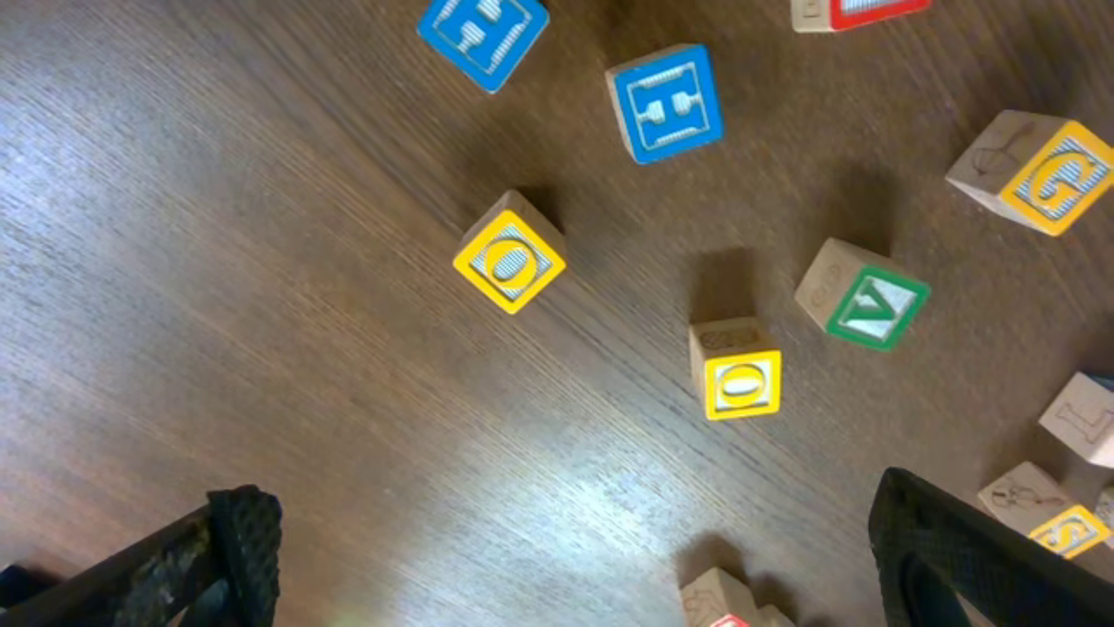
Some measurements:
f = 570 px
Is the green-edged block near x=876, y=312 nearer the camera than the blue block near x=664, y=87, or is it the reverse?
The blue block, by the look of it.

Please compute the straight-line distance between the blue block near x=664, y=87 and the yellow-faced wooden block near x=733, y=349.
That's roughly 10.5 cm.

2 cm of clearance, enough for the blue block near x=664, y=87?
nope

